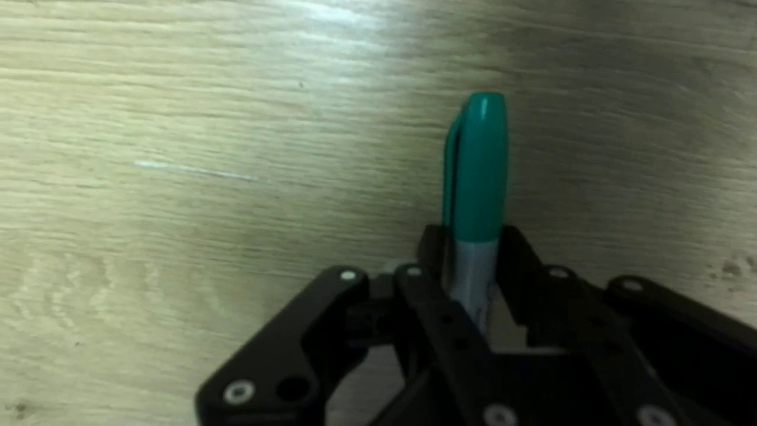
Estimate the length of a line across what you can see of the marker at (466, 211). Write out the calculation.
True size ≈ 2.2 cm
Opposite edges: (443, 211), (503, 213)
Size in the image = √((503 − 443)² + (213 − 211)²) = 60 px
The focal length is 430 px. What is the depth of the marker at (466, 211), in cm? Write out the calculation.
Depth = focal length × true size ÷ size in the image = 430 × 2.2 ÷ 60 = 15.8 cm
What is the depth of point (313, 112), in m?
0.16
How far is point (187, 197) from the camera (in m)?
0.17
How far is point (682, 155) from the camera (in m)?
0.17
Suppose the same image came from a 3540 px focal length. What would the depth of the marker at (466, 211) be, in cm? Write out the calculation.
Depth = focal length × true size ÷ size in the image = 3540 × 2.2 ÷ 60 = 129.8 cm
